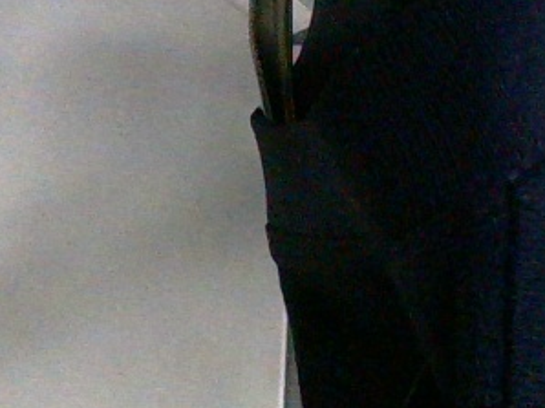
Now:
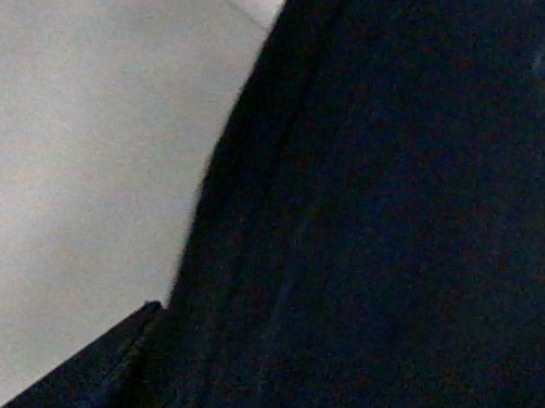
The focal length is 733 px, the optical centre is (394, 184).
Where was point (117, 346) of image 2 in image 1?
on the gripper
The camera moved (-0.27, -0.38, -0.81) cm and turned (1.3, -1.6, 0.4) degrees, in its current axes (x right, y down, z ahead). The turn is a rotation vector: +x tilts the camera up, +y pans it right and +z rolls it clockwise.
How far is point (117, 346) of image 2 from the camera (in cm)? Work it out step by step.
Match in image 1: it moves with the camera, so can't triangulate
Estimated depth ~ 8.4 cm
